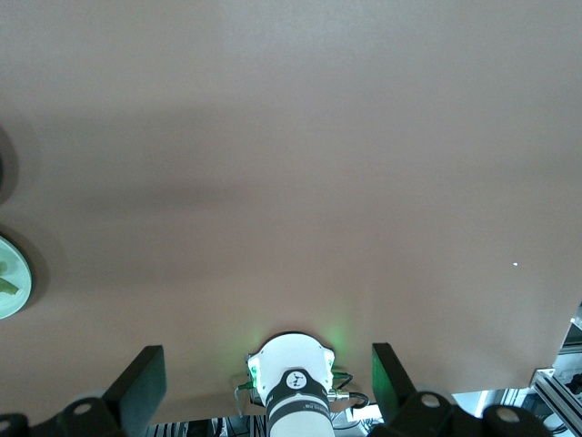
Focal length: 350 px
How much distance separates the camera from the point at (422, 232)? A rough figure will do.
68 cm
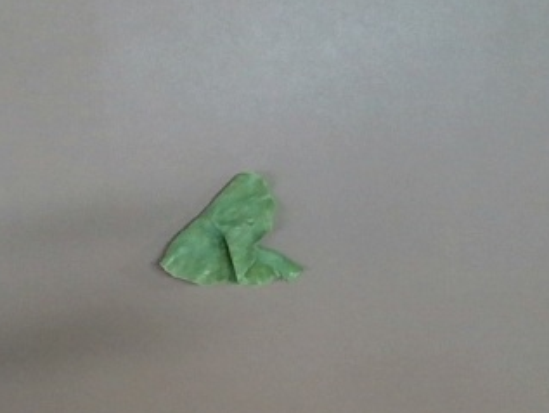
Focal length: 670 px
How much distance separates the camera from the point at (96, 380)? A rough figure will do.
61 cm
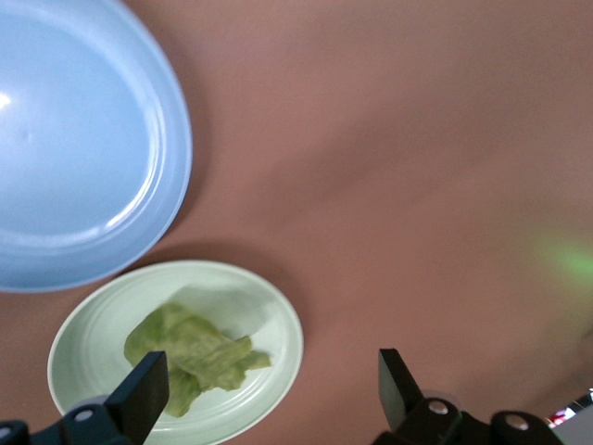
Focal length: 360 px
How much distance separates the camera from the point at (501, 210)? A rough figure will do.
36 cm
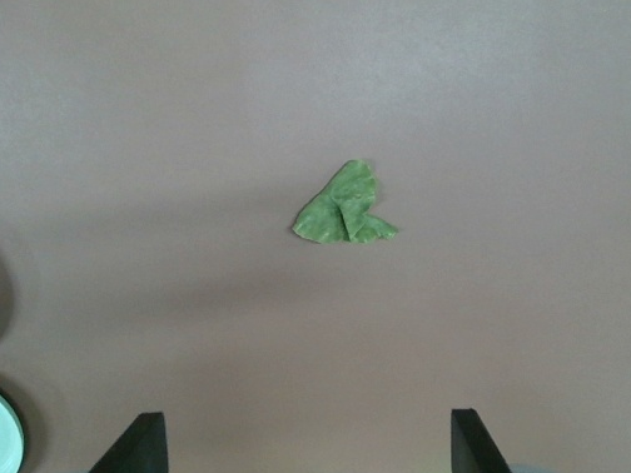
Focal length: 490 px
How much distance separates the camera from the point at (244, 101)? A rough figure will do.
57 cm
